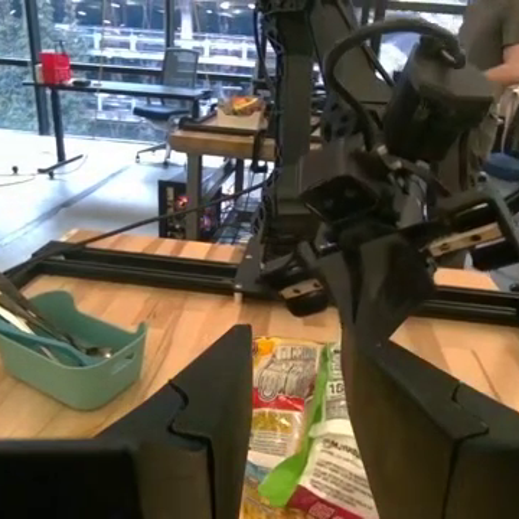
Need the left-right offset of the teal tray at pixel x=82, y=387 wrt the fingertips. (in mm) 176 millimeters to the left
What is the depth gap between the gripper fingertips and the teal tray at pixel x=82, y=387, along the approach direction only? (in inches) 11 inches
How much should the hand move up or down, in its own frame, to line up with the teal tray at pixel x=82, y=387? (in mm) 198 millimeters down
